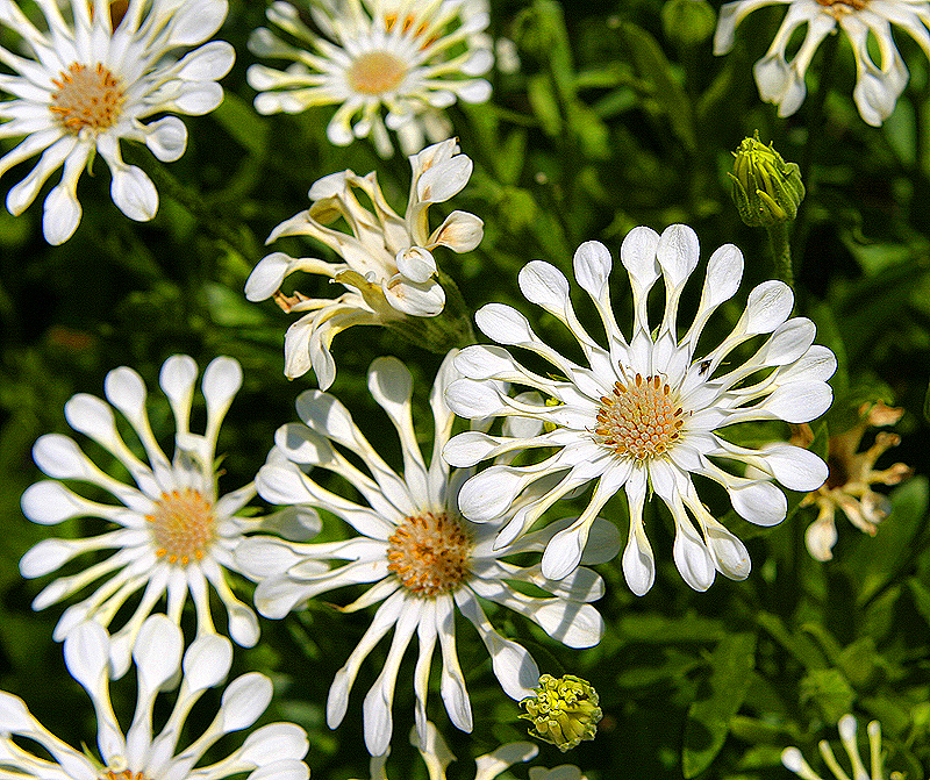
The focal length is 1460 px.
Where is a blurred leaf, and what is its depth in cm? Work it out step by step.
Location: (660, 83)
Edges: (628, 22), (694, 148)
Span in the image = sqrt((694 - 628)^2 + (148 - 22)^2) = 142 px
Actual span ≈ 2.7 cm
Distance from the camera = focal length * actual span / span in the image = 1460 * 2.7 / 142 = 27.8 cm
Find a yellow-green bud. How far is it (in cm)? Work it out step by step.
Location: (765, 185)
Edges: (748, 138), (779, 221)
Span in the image = sqrt((779 - 748)^2 + (221 - 138)^2) = 89 px
Actual span ≈ 1.3 cm
Distance from the camera = focal length * actual span / span in the image = 1460 * 1.3 / 89 = 21.3 cm
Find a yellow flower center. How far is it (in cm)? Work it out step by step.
Location: (639, 419)
Edges: (596, 434), (679, 405)
Span in the image = sqrt((679 - 596)^2 + (434 - 405)^2) = 88 px
Actual span ≈ 1.2 cm
Distance from the camera = focal length * actual span / span in the image = 1460 * 1.2 / 88 = 19.9 cm
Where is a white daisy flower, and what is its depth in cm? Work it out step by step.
Location: (410, 556)
Edges: (285, 427), (533, 688)
Span in the image = sqrt((533 - 285)^2 + (688 - 427)^2) = 360 px
Actual span ≈ 5.5 cm
Distance from the camera = focal length * actual span / span in the image = 1460 * 5.5 / 360 = 22.3 cm
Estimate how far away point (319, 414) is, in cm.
22.4
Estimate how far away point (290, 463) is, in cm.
22.8
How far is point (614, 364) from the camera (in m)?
0.213
